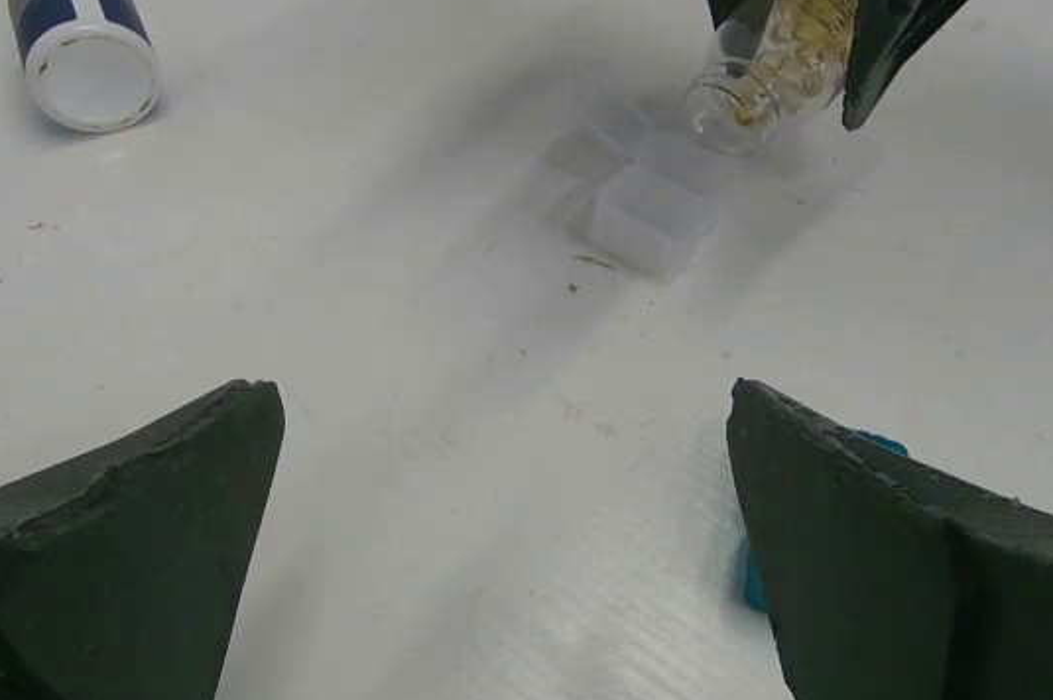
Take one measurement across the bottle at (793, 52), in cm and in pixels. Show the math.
Actual span ≈ 5.0 cm
Endpoints: (744, 3), (836, 95)
Apparent span = √((836 − 744)² + (95 − 3)²) = 130 px
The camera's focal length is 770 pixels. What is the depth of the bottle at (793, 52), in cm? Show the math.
Depth = focal length × actual span ÷ apparent span = 770 × 5.0 ÷ 130 = 29.6 cm
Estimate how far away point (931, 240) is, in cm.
31.5
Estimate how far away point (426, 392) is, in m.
0.26
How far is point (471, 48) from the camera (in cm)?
38.3
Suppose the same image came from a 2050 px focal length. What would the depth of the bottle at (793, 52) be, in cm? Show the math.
Depth = focal length × actual span ÷ apparent span = 2050 × 5.0 ÷ 130 = 78.8 cm
